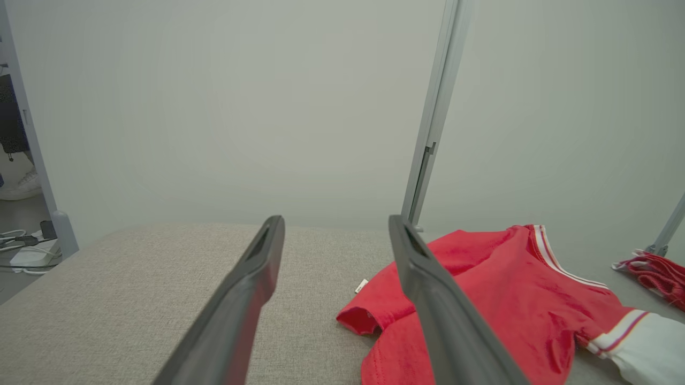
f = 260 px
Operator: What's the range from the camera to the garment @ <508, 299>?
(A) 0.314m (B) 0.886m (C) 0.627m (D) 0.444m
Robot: (A) 0.314m
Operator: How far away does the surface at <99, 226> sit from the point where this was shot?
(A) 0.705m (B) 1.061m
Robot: (A) 0.705m
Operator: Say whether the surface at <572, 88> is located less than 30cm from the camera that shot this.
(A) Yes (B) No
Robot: (B) No
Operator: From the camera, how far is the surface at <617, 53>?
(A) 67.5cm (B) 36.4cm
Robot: (A) 67.5cm
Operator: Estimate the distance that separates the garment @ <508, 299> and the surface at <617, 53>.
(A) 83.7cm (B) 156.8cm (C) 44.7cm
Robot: (A) 83.7cm
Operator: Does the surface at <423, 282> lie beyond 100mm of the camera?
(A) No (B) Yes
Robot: (A) No
